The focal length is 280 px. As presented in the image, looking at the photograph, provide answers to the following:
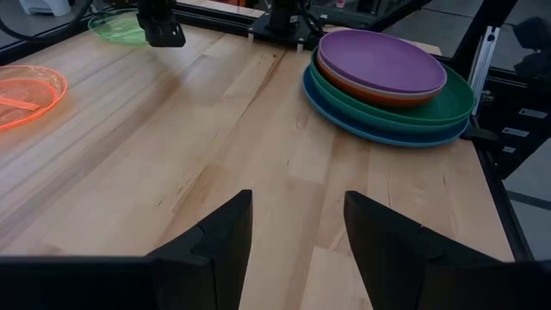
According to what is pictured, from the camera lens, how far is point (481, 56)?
47.7 cm

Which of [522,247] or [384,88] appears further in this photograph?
[384,88]

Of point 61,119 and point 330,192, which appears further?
point 61,119

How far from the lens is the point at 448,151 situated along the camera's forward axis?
0.390 metres

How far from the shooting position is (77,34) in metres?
0.542

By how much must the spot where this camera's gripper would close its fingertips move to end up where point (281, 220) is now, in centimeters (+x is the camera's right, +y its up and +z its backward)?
(-0.6, -4.4, -17.3)

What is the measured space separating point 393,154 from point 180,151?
0.903 feet

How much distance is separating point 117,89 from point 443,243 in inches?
18.56

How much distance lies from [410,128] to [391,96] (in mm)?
50

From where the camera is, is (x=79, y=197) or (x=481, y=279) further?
(x=79, y=197)

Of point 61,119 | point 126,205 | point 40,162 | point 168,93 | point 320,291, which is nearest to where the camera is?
point 320,291

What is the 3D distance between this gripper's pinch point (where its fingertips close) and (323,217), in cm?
18.9

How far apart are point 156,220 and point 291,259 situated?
134 millimetres

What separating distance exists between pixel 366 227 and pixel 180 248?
2.14 inches

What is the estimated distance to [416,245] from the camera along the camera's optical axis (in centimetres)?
6.4

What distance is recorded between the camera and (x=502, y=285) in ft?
0.135

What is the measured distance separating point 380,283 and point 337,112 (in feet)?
1.090

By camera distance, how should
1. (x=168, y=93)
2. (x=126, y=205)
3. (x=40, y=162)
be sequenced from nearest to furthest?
(x=126, y=205), (x=40, y=162), (x=168, y=93)

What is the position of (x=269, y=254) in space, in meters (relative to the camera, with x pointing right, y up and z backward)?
(-0.008, -0.088, -0.254)

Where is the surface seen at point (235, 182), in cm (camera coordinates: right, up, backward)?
(-4.7, -2.8, -31.2)

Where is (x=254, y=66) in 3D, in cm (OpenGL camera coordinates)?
(-4.3, 16.8, -51.5)

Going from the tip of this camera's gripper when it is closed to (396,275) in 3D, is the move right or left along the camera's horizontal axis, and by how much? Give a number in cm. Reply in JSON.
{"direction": "right", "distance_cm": 2.0}

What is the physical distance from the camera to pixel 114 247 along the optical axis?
243mm

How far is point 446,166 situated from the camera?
14.47 inches

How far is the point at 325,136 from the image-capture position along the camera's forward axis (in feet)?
1.269

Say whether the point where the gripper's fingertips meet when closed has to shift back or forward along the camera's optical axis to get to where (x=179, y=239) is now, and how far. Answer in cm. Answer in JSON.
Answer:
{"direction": "back", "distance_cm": 4.3}

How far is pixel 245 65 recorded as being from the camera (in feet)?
1.688
